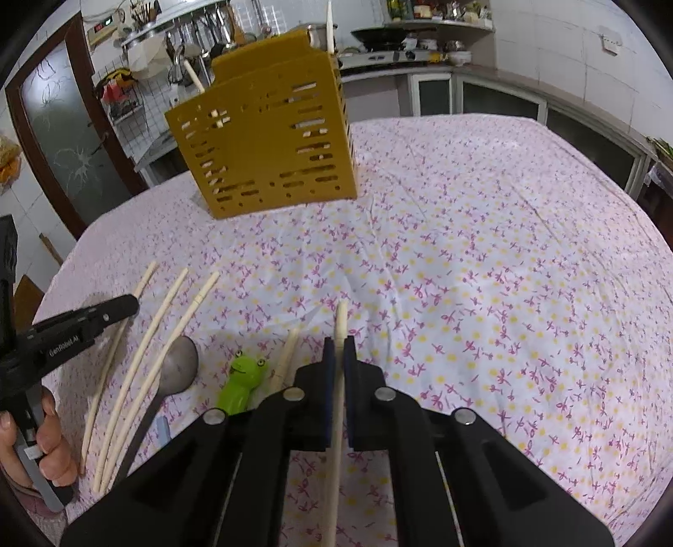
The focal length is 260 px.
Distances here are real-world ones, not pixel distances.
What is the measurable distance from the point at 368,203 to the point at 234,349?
15.5 centimetres

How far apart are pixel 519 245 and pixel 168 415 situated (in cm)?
26.3

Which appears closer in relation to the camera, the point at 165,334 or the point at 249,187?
the point at 165,334

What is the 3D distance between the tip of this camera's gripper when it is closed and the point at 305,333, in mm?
26

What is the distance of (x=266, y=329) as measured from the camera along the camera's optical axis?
15.2 centimetres

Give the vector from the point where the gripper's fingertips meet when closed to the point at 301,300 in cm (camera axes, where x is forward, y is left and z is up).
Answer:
(3.2, 2.4, 2.2)

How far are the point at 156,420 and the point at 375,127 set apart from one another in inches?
16.08

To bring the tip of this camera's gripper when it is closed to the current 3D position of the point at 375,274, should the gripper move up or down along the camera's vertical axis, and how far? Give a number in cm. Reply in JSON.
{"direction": "up", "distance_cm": 3.8}

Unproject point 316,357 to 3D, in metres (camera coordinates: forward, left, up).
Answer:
(0.135, 0.012, -0.043)

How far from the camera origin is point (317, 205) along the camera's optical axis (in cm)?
22.4

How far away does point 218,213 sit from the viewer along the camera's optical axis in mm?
244

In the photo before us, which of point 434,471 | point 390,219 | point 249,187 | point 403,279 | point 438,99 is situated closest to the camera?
point 434,471

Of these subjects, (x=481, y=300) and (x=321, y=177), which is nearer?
(x=481, y=300)

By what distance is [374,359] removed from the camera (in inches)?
5.03

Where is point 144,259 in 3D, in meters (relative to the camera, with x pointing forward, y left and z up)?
(0.235, 0.220, 0.019)

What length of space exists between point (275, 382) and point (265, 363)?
0.51 inches

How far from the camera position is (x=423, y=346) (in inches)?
4.97

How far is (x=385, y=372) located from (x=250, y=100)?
0.679 ft

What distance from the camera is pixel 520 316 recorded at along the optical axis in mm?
121

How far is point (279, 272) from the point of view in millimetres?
181

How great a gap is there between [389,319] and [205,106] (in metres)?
0.213

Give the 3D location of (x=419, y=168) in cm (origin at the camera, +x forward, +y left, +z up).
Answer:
(23.6, -8.3, 10.9)

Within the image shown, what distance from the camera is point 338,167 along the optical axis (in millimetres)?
202

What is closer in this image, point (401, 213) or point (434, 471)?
point (434, 471)

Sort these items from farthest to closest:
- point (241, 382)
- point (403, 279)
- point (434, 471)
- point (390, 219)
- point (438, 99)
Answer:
point (438, 99) > point (390, 219) > point (403, 279) > point (241, 382) > point (434, 471)

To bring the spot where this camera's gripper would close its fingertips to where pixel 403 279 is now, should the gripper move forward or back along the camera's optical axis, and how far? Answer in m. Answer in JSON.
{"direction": "forward", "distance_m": 0.028}

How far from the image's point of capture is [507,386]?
3.95 inches
